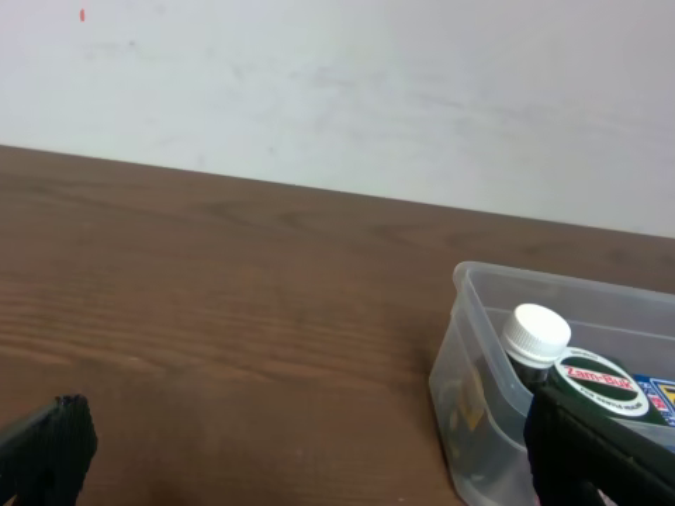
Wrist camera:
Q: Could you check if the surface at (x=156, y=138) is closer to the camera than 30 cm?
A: Nope
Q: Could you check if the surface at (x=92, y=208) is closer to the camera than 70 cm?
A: Yep
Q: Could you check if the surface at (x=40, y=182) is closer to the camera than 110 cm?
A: Yep
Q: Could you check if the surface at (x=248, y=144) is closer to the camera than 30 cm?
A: Nope
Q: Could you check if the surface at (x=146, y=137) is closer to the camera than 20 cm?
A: Nope
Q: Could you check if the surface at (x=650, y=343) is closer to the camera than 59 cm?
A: Yep
